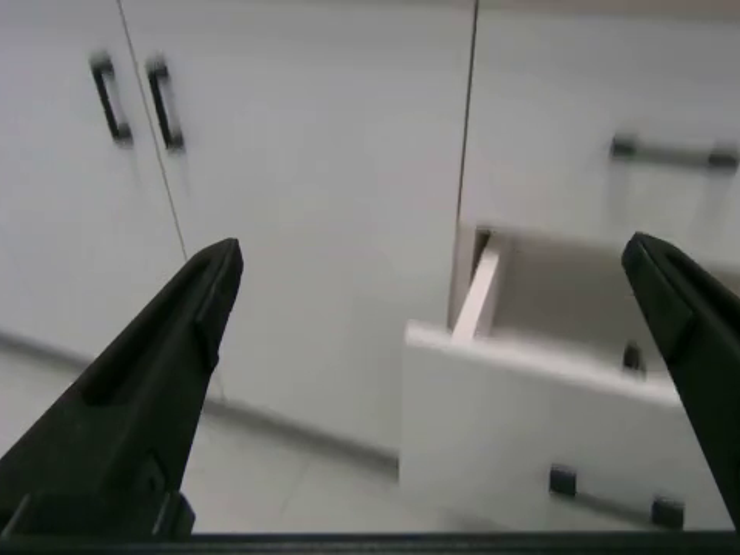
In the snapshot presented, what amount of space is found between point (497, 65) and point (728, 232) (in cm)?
26.5

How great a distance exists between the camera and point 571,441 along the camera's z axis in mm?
379

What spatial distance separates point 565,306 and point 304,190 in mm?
377

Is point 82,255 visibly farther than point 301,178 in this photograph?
Yes

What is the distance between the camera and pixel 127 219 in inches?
28.52

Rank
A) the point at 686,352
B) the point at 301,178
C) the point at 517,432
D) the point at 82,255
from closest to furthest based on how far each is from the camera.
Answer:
the point at 686,352 < the point at 517,432 < the point at 301,178 < the point at 82,255

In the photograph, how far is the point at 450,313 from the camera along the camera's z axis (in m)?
0.608

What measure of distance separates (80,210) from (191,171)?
0.744 ft

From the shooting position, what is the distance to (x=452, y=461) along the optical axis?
0.440 meters

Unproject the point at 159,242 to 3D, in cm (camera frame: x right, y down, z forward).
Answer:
(-29.3, -4.8, 72.4)

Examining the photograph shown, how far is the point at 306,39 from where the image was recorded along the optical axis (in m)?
0.502

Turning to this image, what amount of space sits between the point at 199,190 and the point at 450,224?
1.063 ft

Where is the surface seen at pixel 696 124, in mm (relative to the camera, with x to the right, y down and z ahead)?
(280, -132, 415)

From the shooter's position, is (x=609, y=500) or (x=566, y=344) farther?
(x=566, y=344)

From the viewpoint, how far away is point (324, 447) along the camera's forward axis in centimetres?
89.5

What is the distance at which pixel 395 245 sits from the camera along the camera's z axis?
0.587 metres

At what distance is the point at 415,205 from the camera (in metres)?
0.551
